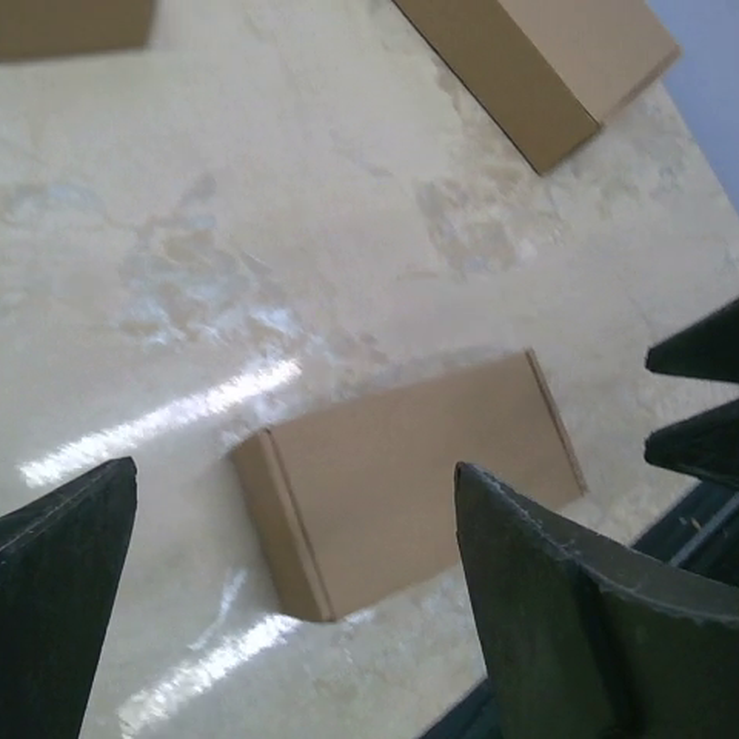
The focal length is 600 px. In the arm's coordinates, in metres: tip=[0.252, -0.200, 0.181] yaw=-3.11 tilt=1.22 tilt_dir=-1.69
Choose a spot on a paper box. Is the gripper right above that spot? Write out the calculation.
Paper box: at (19, 30)
Spot straight below the gripper: (174, 532)
Offset right in the image: about -0.107 m
Offset up in the image: about 0.249 m
Image right, in the arm's axes = (cos(yaw), sin(yaw)) = (cos(-3.11), sin(-3.11)) = (-1.000, -0.032)
Image up, in the arm's axes = (-sin(yaw), cos(yaw)) = (0.032, -1.000)
Move = offset right * image right + offset up * image up = -0.107 * (-1.000, -0.032) + 0.249 * (0.032, -1.000) = (0.115, -0.246) m
New position = tip + move = (0.252, -0.200) + (0.115, -0.246) = (0.367, -0.446) m
Distance to move = sqrt(0.115^2 + (-0.246)^2) = 0.272 m
Lined up (within 0.02 m)? 0.272 >= 0.02, so no
